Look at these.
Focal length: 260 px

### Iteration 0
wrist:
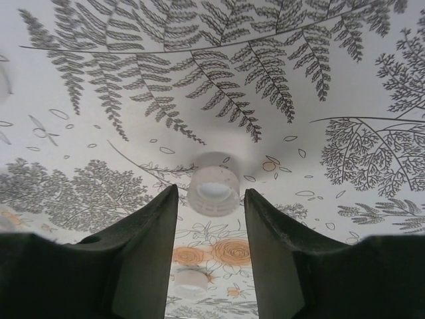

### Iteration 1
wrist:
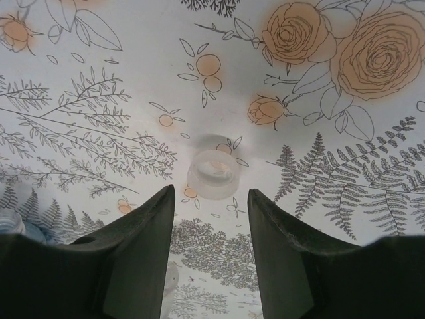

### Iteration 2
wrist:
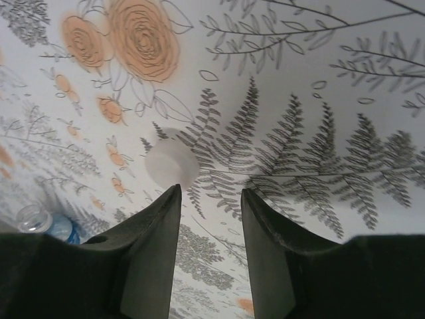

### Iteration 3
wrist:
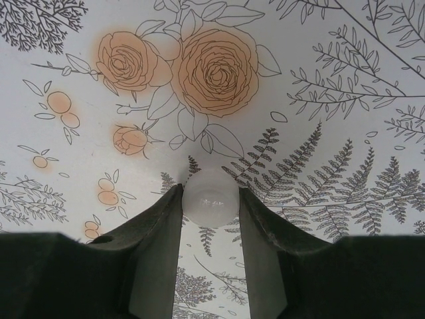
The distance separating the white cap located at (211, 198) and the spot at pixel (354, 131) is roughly 0.078 metres.
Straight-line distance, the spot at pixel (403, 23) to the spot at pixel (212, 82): 0.080 metres.
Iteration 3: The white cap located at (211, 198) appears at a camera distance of 0.134 metres.
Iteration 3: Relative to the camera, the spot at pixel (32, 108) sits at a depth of 0.133 metres.
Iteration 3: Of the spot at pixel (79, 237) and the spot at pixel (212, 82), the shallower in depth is the spot at pixel (212, 82).
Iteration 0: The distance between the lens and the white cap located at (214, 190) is 0.155 metres.
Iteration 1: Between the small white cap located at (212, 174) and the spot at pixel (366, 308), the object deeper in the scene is the small white cap located at (212, 174).
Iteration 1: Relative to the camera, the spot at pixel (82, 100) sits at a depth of 0.156 metres.
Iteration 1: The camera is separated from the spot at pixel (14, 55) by 0.145 metres.
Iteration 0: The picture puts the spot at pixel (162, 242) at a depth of 0.104 metres.
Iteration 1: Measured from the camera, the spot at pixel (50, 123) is 0.170 metres away.
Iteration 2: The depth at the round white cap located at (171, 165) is 0.160 metres.
